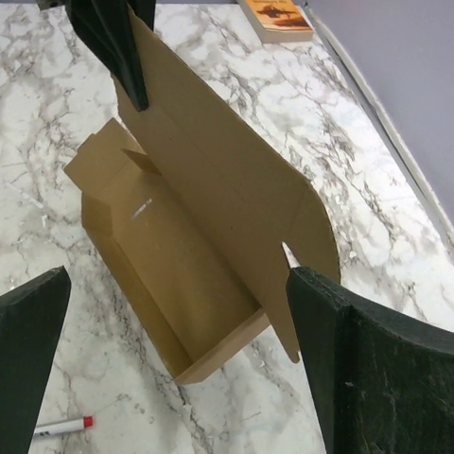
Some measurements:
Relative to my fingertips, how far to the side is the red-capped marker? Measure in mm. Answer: 97 millimeters to the left
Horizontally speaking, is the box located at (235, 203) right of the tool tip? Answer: yes
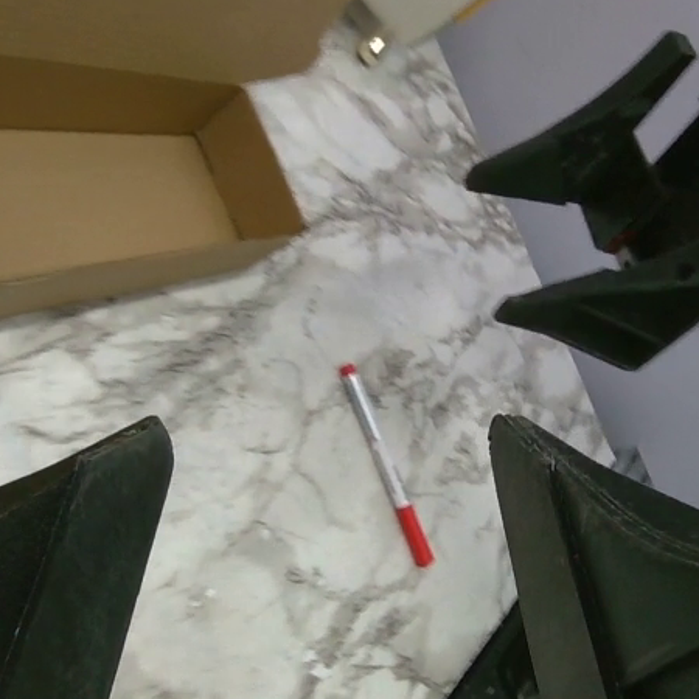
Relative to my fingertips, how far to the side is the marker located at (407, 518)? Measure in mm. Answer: 39 millimeters to the right
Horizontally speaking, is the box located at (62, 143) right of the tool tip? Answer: no
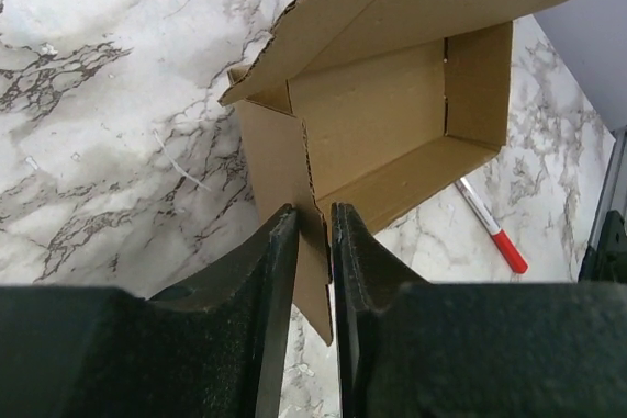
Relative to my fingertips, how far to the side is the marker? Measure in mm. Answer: 157 millimeters to the right
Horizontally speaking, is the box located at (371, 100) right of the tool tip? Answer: yes
